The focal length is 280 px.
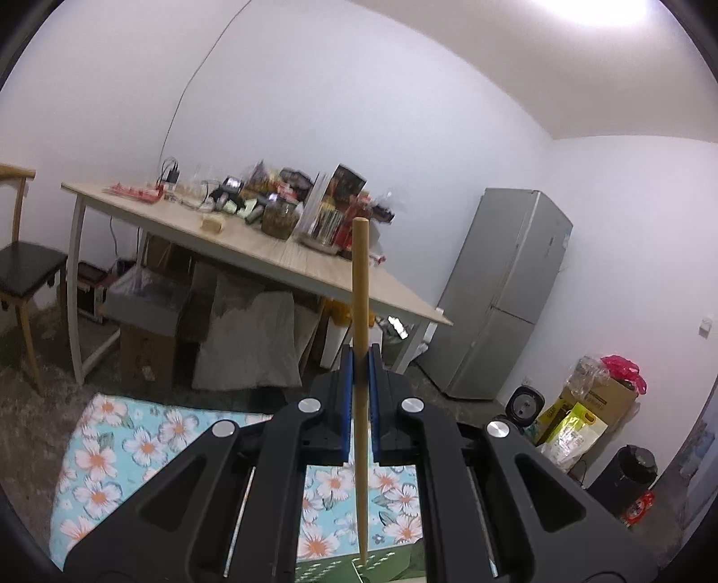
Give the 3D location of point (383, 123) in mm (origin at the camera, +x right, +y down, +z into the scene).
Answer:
(172, -1211, 1797)

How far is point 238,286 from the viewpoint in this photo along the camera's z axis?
1.236m

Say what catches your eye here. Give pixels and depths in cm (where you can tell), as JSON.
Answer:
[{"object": "cluttered wooden table", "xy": [251, 256], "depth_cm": 59.1}, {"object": "flowered cloth", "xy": [117, 449]}, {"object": "grey fridge", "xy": [503, 296], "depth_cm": 167.8}]

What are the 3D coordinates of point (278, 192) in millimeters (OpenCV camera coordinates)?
(-432, -486, 1339)

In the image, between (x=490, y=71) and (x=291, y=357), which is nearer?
(x=291, y=357)

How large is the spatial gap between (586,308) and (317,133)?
237.5 cm

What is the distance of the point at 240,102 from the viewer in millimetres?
1506

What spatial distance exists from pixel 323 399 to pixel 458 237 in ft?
7.642

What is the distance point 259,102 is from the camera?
1544mm

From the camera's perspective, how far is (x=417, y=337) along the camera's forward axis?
0.781 meters

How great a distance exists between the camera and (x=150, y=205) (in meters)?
0.594

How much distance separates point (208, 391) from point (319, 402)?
121.3cm

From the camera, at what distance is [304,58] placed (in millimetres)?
1505

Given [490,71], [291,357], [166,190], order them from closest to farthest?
[166,190] < [291,357] < [490,71]

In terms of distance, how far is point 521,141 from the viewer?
211.2 cm

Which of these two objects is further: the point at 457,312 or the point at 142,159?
the point at 457,312

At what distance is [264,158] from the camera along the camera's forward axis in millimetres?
1678

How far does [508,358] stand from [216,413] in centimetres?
212.1
